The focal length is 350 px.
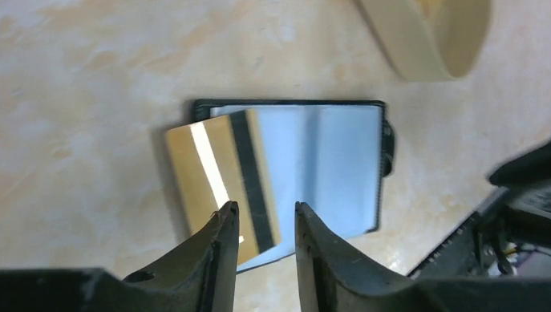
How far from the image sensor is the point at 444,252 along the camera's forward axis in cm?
38.2

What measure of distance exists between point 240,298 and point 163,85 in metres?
0.137

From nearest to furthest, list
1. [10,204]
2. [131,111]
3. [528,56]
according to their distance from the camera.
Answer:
1. [10,204]
2. [131,111]
3. [528,56]

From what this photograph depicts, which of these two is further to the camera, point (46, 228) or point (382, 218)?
point (382, 218)

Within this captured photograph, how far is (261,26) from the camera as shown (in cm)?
20.5

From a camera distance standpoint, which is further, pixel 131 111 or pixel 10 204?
pixel 131 111

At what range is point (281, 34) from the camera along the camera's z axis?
0.215 metres

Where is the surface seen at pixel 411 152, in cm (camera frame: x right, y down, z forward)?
(12.4, -0.3, 32.1)

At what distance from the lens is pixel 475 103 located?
1.282ft

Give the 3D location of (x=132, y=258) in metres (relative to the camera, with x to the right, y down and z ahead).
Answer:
(-0.072, 0.052, 0.171)

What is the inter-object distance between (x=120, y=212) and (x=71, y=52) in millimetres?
76

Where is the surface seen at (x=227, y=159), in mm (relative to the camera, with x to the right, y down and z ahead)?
(-26, 2, 186)

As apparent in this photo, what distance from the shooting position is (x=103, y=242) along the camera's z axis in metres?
0.162

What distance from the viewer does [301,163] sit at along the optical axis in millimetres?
220

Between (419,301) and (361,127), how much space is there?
0.223 meters

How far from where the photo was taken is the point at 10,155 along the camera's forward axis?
5.37 inches

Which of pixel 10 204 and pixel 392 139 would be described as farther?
pixel 392 139

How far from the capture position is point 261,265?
225mm

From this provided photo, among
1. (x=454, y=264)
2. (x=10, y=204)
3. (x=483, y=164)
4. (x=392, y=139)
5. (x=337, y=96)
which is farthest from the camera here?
(x=483, y=164)

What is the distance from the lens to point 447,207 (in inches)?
14.94

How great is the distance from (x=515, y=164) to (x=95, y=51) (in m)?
0.218

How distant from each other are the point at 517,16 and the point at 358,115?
1.115 feet

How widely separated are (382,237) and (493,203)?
0.236 metres
